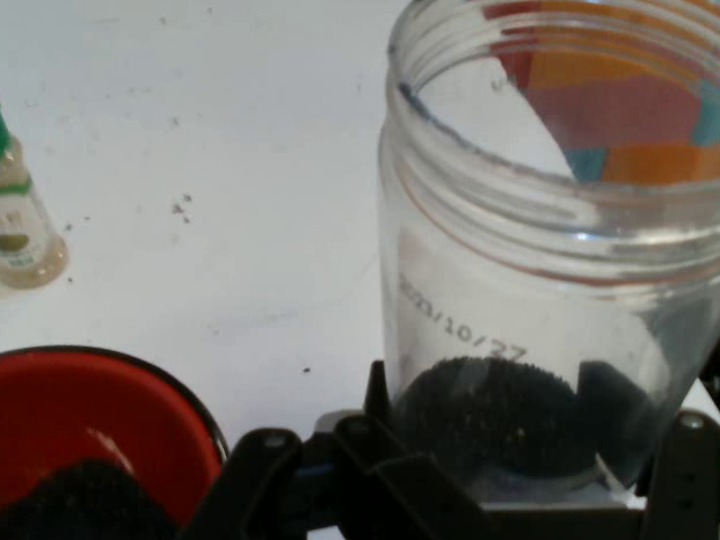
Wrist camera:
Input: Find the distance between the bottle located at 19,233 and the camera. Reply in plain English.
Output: Close to 14.0 inches.
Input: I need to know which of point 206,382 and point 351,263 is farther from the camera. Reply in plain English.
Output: Point 351,263 is further.
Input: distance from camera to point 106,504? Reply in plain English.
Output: Estimated at 10.7 inches.
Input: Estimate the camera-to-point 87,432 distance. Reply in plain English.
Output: About 11.1 inches.
